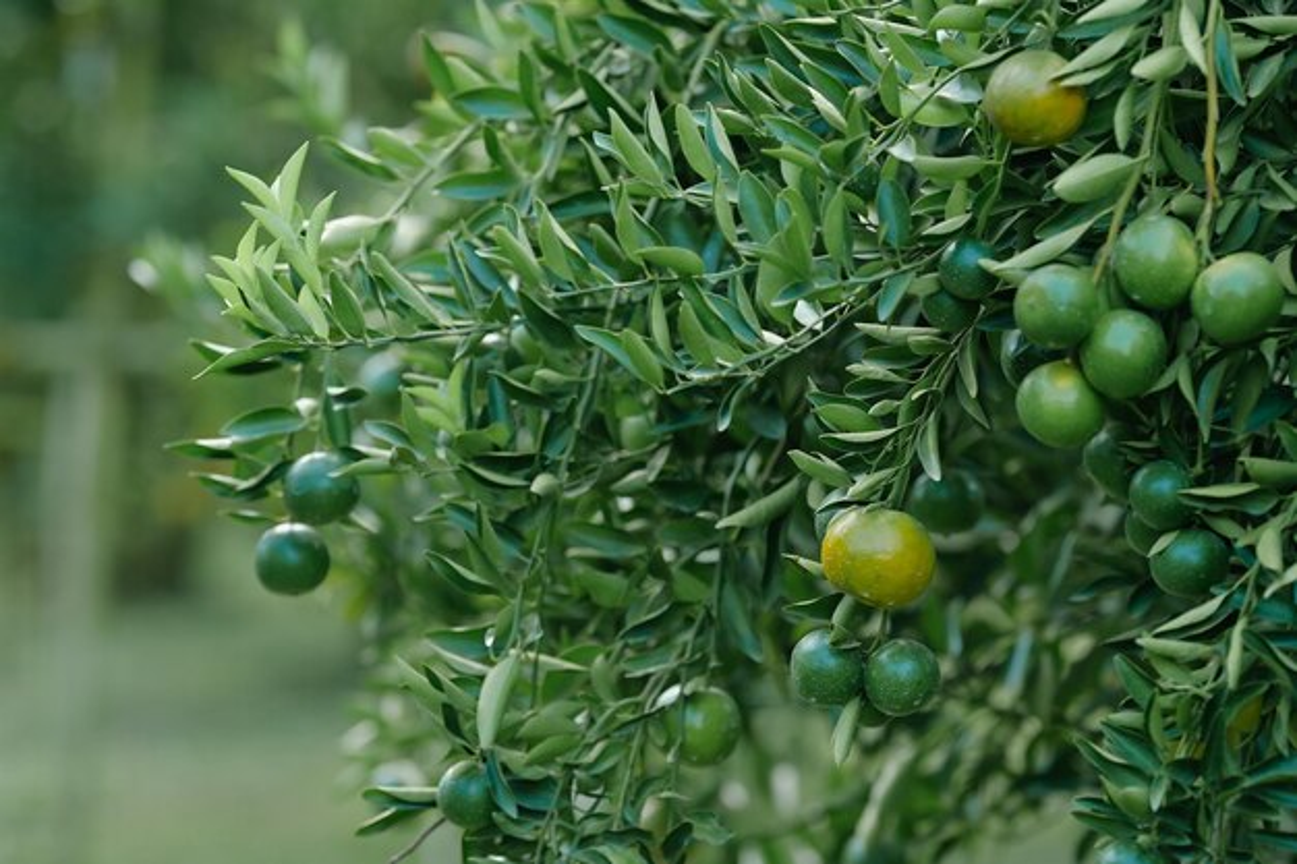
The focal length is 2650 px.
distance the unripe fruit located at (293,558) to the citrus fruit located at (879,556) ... 0.42 metres
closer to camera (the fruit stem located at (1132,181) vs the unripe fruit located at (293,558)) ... the fruit stem
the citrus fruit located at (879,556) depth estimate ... 1.21 metres
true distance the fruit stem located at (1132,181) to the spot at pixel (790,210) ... 0.16 metres
